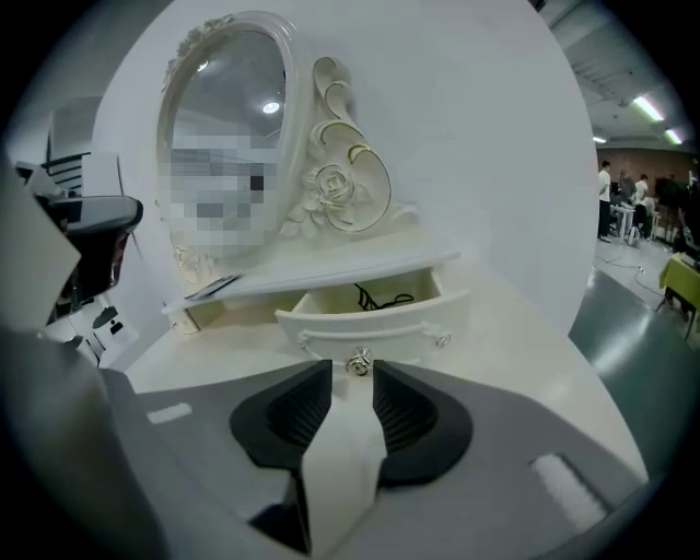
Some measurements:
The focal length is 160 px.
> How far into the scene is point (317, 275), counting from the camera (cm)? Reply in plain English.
The range from the camera to point (317, 275) is 17.7cm.
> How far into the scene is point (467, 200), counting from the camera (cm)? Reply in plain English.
The range from the camera to point (467, 200) is 22.5cm.
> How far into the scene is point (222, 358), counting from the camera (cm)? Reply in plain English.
The range from the camera to point (222, 358) is 23.5cm.
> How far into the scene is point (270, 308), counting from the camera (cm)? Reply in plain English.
The range from the camera to point (270, 308) is 33.6cm.
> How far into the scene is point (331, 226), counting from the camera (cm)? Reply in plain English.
The range from the camera to point (331, 226) is 27.8cm.
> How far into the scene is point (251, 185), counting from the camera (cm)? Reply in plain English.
The range from the camera to point (251, 185) is 28.7cm.
